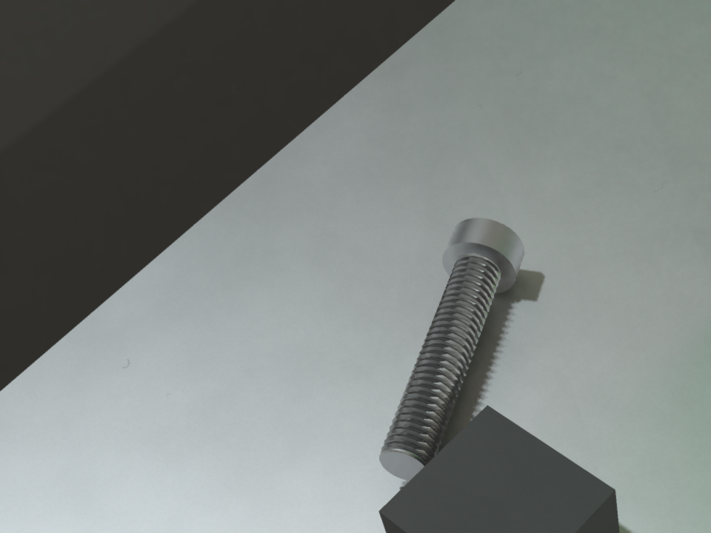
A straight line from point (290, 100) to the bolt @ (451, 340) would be 0.510 m long.
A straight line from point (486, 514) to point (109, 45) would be 0.479 m long.
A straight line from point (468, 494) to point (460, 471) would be 0.008 m long.
